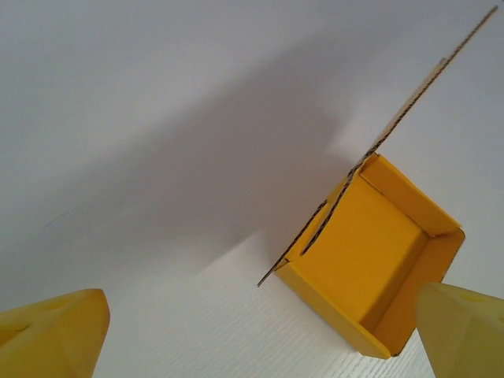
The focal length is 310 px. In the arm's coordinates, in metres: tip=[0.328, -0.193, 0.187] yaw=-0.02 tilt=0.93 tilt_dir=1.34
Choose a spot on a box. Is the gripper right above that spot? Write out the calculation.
Box: at (387, 242)
Going straight down, the gripper lands at: (198, 322)
Gap right in the image ≈ 0.182 m
Gap up in the image ≈ 0.076 m
Image right, in the arm's axes = (cos(yaw), sin(yaw)) = (cos(-0.02), sin(-0.02)) = (1.000, -0.020)
Image up, in the arm's axes = (-sin(yaw), cos(yaw)) = (0.020, 1.000)
Move = gap right * image right + gap up * image up = 0.182 * (1.000, -0.020) + 0.076 * (0.020, 1.000) = (0.184, 0.072) m
Target = tip + move = (0.328, -0.193) + (0.184, 0.072) = (0.512, -0.121) m
Length of the move = sqrt(0.184^2 + 0.072^2) = 0.198 m
Lined up (within 0.02 m)? 0.198 >= 0.02, so no
